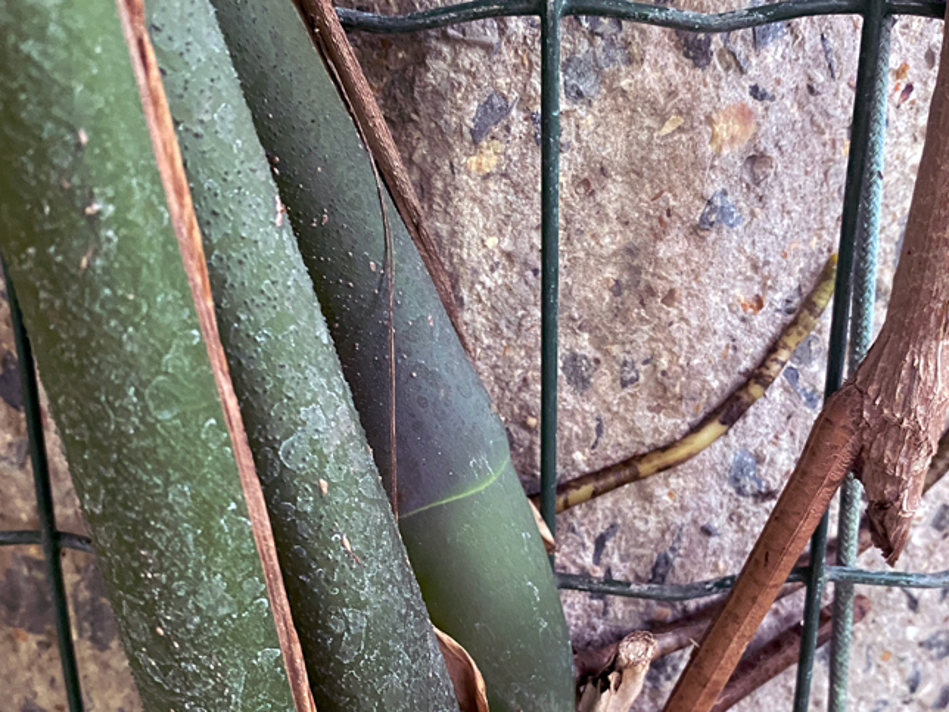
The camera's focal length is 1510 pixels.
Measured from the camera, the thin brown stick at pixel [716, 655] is 0.254 m away.
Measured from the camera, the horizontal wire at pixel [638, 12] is 0.240 m away.
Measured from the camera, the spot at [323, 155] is 0.215 m away.
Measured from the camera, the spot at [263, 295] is 0.185 m away.
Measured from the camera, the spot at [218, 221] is 0.181 m away.
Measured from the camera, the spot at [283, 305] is 0.186 m away.
